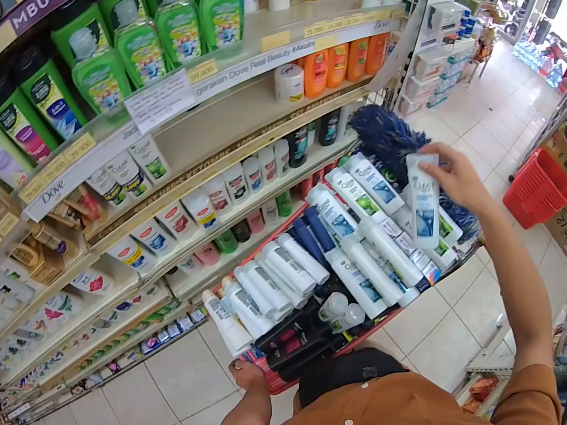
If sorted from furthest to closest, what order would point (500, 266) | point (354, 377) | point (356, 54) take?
point (356, 54) → point (354, 377) → point (500, 266)

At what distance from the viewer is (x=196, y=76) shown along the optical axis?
0.361m

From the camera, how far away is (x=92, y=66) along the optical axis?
0.757ft

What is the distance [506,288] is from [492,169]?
1.808m

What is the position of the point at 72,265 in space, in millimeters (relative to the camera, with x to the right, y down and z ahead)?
(-439, 105, 441)

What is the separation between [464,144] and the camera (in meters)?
1.705

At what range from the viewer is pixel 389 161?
1.939ft

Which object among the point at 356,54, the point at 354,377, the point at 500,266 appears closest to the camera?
the point at 500,266

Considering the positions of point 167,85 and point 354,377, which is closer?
point 167,85

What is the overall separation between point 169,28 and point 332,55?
0.379 metres

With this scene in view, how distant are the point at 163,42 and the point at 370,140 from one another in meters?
0.490

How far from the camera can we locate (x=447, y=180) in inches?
14.01

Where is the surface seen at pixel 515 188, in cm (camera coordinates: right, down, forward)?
(146.0, -16.3, 127.3)

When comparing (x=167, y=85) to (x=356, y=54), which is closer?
(x=167, y=85)

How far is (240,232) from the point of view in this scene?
0.911 m

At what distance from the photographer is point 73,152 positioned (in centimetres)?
30.0

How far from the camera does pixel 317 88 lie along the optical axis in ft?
1.956

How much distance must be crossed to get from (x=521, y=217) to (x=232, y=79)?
1.882 meters

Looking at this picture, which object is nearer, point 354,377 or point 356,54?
point 354,377

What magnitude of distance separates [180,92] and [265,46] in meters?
0.154

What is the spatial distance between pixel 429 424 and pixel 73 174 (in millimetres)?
561

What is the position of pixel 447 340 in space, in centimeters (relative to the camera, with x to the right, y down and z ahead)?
(83.9, 65.5, 111.7)

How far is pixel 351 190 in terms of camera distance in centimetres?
57.8
